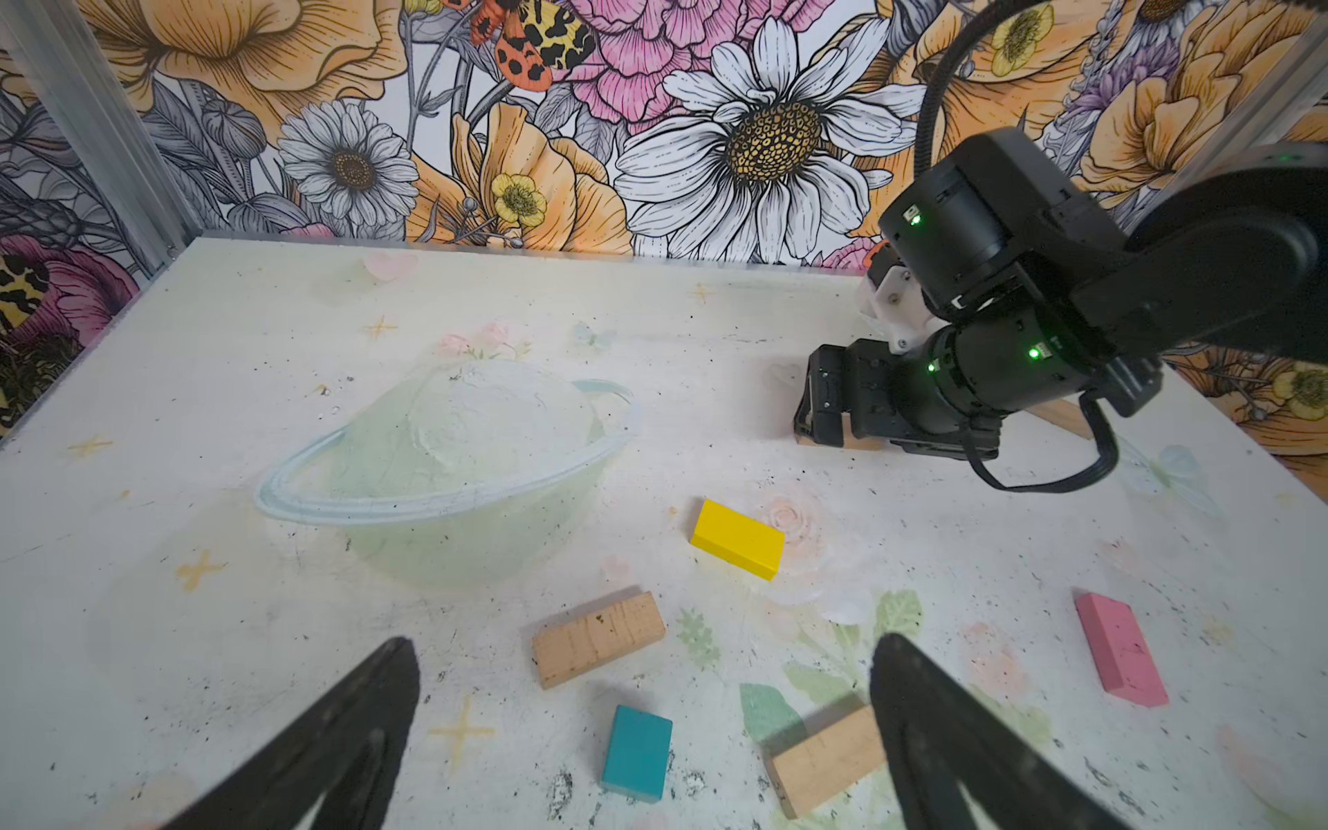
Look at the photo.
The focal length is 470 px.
(1) If the camera panned left, would the pink block at (1122,658)'s distance from the centre of the view grow?
Solution: yes
(2) If a cover slid in from the right edge of the image, would the teal block at (638,741) be hidden after or before the pink block at (1122,658)?
Solution: after
